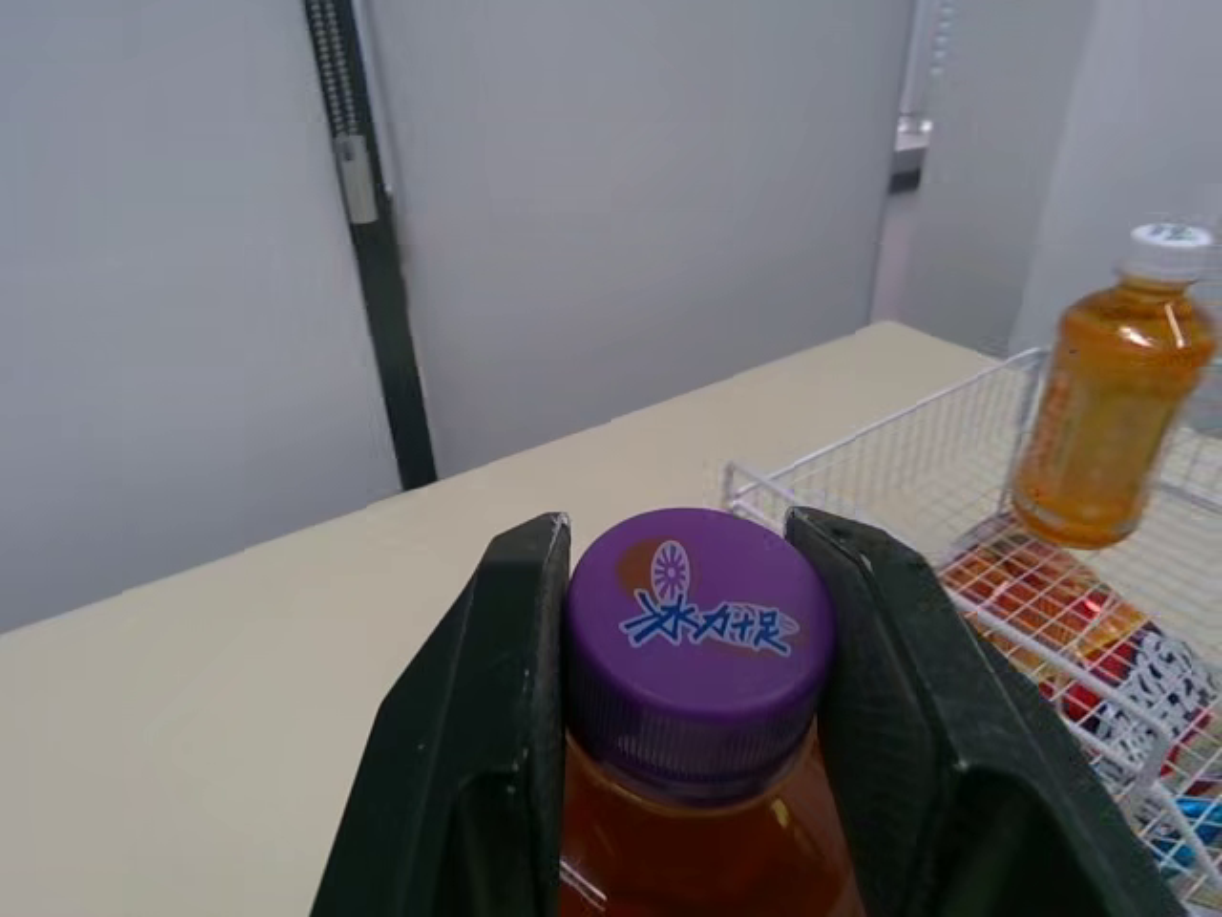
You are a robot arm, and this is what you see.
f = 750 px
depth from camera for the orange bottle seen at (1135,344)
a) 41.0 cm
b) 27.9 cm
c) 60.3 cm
b
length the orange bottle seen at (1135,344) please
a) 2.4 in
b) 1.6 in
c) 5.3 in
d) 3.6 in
c
